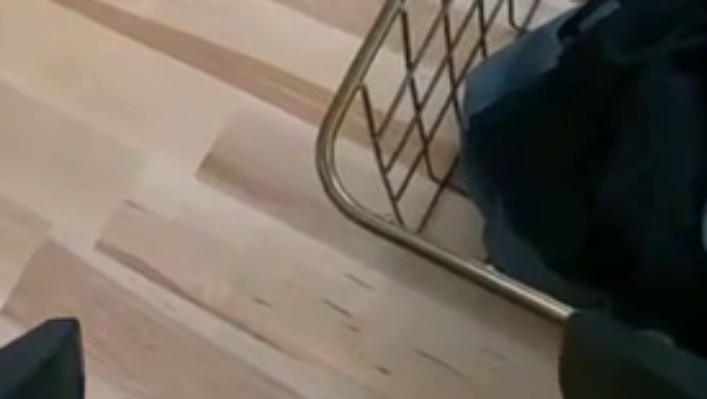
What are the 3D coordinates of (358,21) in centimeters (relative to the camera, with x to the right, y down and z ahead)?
(0.1, -7.6, 36.2)

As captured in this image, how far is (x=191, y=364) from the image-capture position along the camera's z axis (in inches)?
12.71

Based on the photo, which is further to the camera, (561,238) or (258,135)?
(258,135)

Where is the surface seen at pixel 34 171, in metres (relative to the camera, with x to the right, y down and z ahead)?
(-0.139, -0.012, 0.348)

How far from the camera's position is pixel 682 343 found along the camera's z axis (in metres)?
0.25

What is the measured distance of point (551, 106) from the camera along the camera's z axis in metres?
0.28

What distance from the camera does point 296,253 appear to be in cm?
33.4

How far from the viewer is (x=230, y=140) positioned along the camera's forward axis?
34.9cm

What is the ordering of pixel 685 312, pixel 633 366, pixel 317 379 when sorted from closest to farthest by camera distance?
pixel 633 366 → pixel 685 312 → pixel 317 379

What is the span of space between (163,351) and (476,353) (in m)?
0.12

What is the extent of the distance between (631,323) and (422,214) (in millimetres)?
97

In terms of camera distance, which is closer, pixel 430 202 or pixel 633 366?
pixel 633 366

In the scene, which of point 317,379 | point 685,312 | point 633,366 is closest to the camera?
point 633,366

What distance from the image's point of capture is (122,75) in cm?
35.9

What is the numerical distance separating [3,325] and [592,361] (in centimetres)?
28.8

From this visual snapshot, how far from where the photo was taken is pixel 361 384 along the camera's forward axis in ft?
1.05

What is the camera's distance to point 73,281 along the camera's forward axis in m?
0.33

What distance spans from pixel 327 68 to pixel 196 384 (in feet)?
0.47

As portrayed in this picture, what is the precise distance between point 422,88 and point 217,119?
0.286ft

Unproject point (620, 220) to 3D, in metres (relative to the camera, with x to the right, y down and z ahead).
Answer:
(0.077, 0.006, 0.253)

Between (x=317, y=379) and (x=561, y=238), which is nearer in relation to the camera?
(x=561, y=238)

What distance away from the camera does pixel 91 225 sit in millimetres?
341
